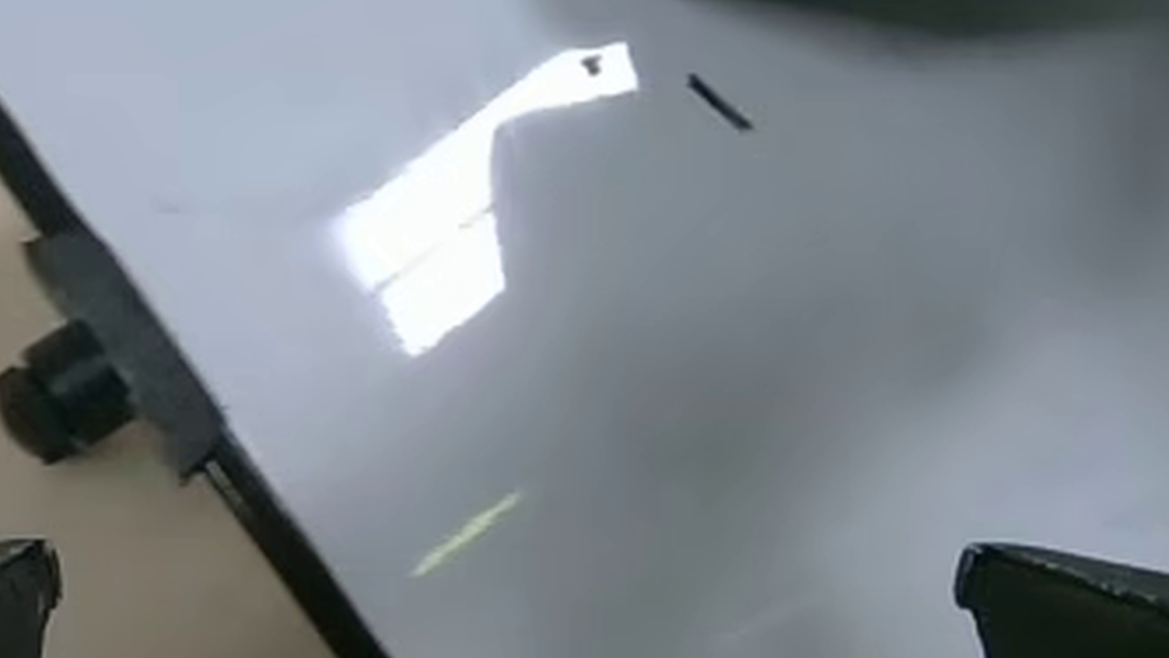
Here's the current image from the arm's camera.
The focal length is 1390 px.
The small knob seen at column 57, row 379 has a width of 1.3 cm.
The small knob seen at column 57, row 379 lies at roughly 14.6 cm from the camera.
